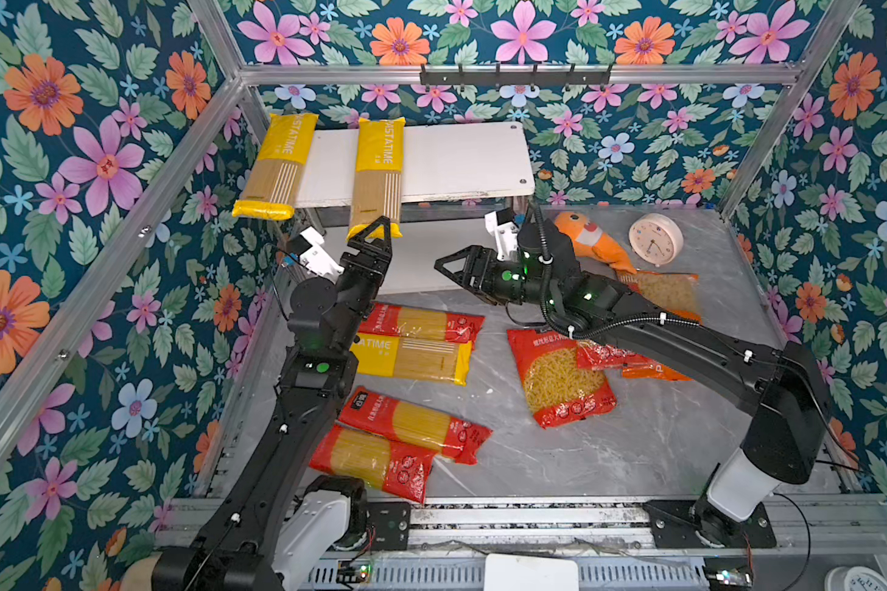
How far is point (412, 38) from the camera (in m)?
0.900
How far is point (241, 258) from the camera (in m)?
1.014
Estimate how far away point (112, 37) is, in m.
0.668
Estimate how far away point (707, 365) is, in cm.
48.5
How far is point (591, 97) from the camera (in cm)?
101.3
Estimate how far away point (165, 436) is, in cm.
78.8
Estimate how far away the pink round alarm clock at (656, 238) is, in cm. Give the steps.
Real span ≈ 13.4 cm
Edges: (635, 218), (676, 259)
Span in the image = √((676 − 635)² + (259 − 218)²) = 58 px
Focal length ≈ 450 px
Distance = focal length × real span ÷ span in the image = 450 × 13.4 ÷ 58 = 104.0 cm
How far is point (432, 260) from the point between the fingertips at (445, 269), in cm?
3.7
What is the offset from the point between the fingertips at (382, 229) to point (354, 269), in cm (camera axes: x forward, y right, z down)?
-7.8, -2.2, 6.3
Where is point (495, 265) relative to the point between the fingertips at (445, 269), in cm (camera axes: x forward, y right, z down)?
-6.4, 8.1, -0.8
